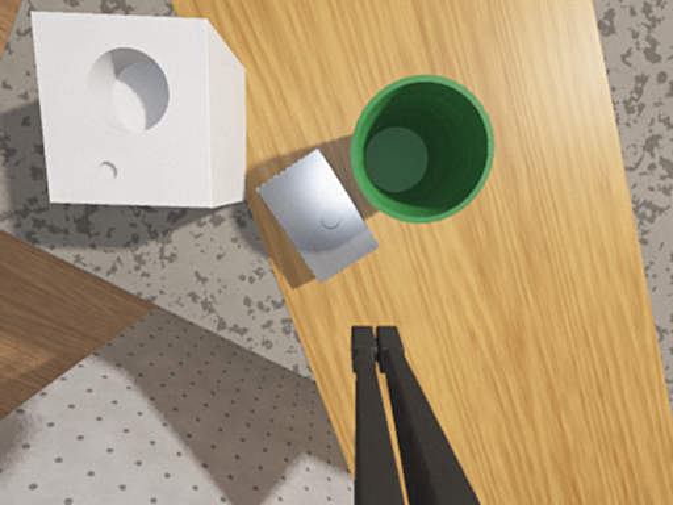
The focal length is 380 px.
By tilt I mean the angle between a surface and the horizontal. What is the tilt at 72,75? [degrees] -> 0 deg
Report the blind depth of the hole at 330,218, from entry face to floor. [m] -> 0.005 m
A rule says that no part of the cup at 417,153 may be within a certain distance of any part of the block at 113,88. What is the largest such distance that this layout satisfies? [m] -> 0.067 m
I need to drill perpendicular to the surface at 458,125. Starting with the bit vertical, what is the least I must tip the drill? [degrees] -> 82 deg
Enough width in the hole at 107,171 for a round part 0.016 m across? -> no
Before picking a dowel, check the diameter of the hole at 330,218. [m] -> 0.013 m
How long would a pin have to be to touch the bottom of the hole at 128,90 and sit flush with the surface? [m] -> 0.021 m
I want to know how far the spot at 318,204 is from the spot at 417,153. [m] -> 0.076 m
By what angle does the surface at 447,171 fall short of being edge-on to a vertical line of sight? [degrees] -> 8 deg
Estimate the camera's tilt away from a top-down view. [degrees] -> 11 deg
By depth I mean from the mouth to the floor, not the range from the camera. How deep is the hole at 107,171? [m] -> 0.004 m
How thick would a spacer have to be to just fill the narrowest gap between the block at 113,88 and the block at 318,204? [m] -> 0.011 m
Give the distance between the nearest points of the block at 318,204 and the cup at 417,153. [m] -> 0.013 m
